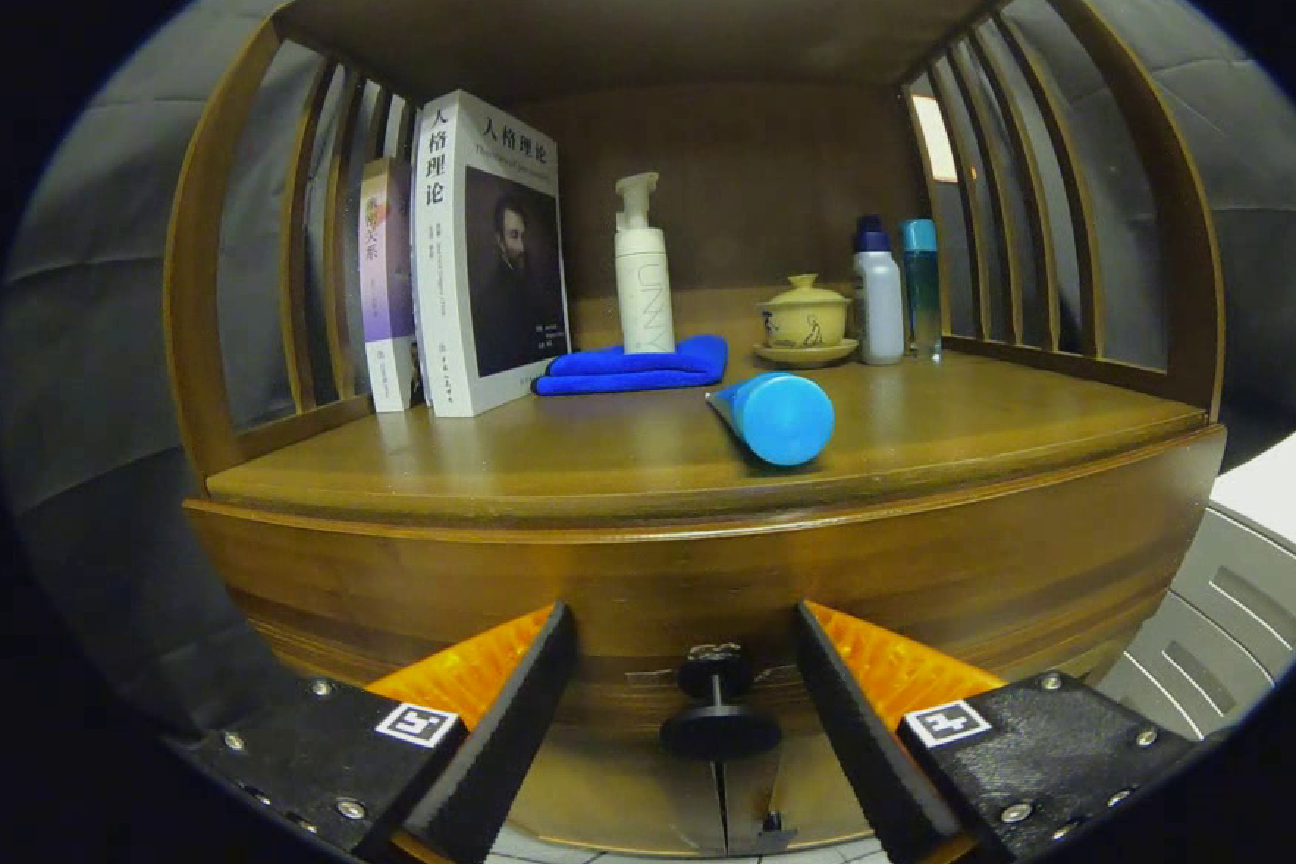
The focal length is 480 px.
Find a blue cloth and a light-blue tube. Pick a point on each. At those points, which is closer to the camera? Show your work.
Blue cloth: pixel (589, 371), depth ≈ 34.0 cm
Light-blue tube: pixel (778, 408), depth ≈ 15.7 cm
Depths: 15.7 < 34.0
Answer: light-blue tube
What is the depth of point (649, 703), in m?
0.15
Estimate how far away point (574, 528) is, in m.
0.15
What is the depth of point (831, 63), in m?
0.36
